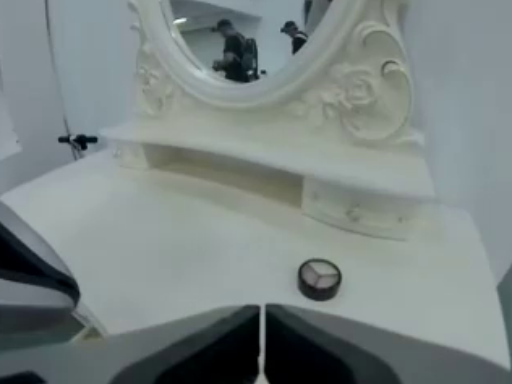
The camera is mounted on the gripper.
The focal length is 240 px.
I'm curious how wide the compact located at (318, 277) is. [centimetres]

To fit around the compact located at (318, 277), the fingers should spread 4.6 centimetres.

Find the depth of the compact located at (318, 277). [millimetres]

Measured from the camera, the compact located at (318, 277) is 252 millimetres away.

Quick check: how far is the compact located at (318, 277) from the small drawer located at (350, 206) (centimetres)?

The straight-line distance between the compact located at (318, 277) and the small drawer located at (350, 206) is 12.0 centimetres.

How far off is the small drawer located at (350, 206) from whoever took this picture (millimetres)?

The camera is separated from the small drawer located at (350, 206) by 328 millimetres.

